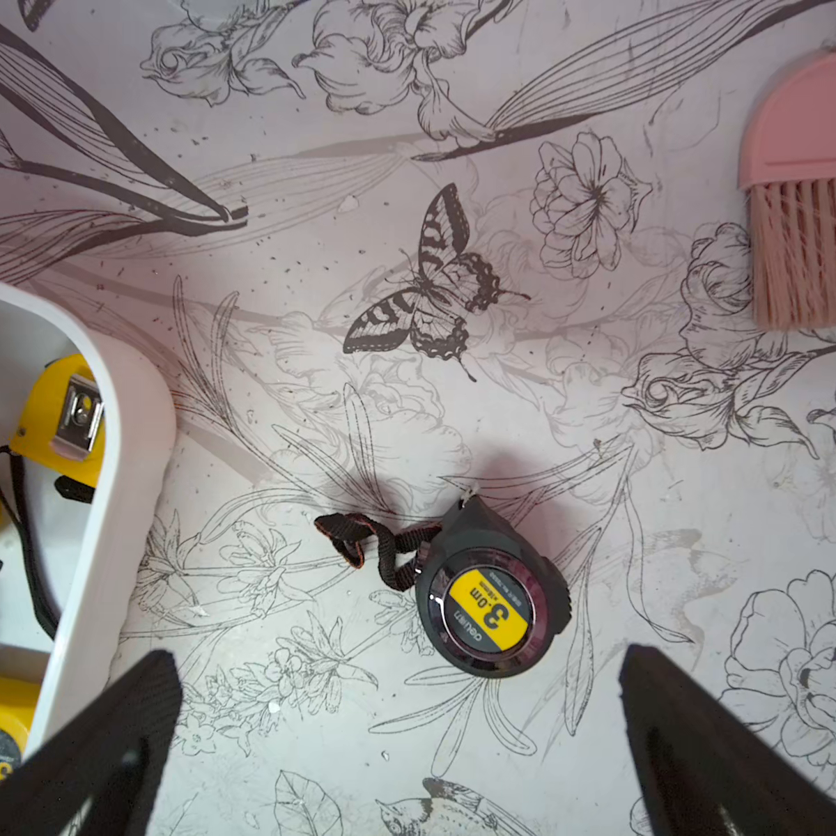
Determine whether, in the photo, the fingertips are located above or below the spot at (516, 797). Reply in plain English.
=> In the photo, the fingertips are above the spot at (516, 797).
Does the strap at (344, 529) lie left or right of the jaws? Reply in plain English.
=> Left!
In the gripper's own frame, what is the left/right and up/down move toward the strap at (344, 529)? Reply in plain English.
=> To line the gripper up with the strap at (344, 529) in its own frame, it should move 2.6 centimeters to the left and 5.0 centimeters down.
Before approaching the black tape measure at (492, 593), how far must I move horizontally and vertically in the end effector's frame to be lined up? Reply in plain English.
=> You'd move 3.7 centimeters to the right and 6.2 centimeters down.
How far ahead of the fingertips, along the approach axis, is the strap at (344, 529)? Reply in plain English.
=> Approximately 10.2 centimeters.
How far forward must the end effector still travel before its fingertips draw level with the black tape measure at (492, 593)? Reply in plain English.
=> That'd be 8.0 centimeters.
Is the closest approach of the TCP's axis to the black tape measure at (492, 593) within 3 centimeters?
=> no
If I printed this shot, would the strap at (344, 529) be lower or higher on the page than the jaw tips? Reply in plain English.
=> In the shot, the strap at (344, 529) appears higher than the jaw tips.
